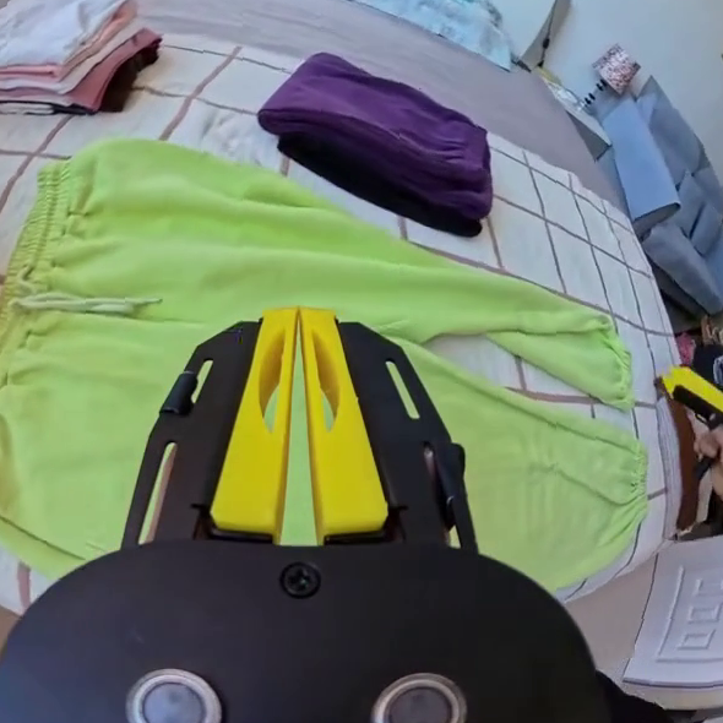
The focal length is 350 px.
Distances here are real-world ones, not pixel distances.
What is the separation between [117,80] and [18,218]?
294 mm

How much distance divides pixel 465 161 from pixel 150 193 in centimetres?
46.9

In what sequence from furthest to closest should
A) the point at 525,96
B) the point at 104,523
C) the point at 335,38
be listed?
1. the point at 525,96
2. the point at 335,38
3. the point at 104,523

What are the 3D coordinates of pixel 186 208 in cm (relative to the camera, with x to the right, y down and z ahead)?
(-19.2, -17.0, 32.6)

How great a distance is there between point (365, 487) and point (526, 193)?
2.818ft

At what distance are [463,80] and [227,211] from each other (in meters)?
1.049

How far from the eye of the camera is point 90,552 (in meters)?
0.214

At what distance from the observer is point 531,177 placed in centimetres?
76.5

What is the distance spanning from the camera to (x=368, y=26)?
2.696 ft

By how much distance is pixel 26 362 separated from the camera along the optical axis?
220 mm

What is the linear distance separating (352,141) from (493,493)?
496 mm

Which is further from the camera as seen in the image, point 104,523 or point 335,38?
point 335,38

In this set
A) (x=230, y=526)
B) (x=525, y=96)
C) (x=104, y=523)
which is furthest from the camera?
(x=525, y=96)

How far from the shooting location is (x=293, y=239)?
0.384 m

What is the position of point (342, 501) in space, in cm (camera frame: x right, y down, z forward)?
(-0.3, 2.9, 7.0)

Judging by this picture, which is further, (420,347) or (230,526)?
(420,347)

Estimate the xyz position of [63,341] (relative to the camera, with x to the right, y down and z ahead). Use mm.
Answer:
(-277, -11, 243)

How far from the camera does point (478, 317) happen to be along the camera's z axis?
1.568ft

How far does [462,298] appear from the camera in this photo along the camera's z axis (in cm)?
46.7

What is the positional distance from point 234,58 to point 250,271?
0.568 metres

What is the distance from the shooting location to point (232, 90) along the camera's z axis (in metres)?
0.464

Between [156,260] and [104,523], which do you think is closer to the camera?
[104,523]

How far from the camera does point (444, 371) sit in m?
0.408
